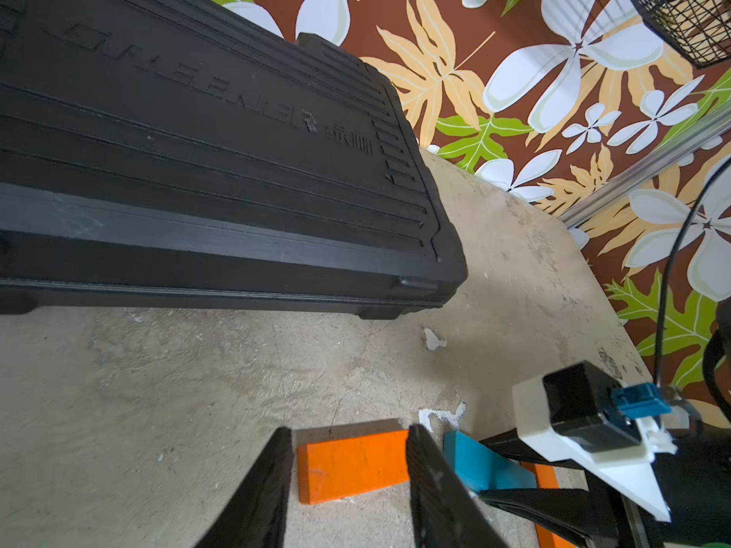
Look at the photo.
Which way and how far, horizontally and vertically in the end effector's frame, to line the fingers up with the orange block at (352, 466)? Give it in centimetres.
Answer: You'd move 0.1 centimetres to the left and 10.0 centimetres down.
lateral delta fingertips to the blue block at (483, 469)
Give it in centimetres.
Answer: 10.1 centimetres to the right or so.
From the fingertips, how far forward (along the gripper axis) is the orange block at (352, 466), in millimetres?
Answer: Around 56 millimetres to go.
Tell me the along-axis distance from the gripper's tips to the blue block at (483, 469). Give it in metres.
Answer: 0.086 metres forward.
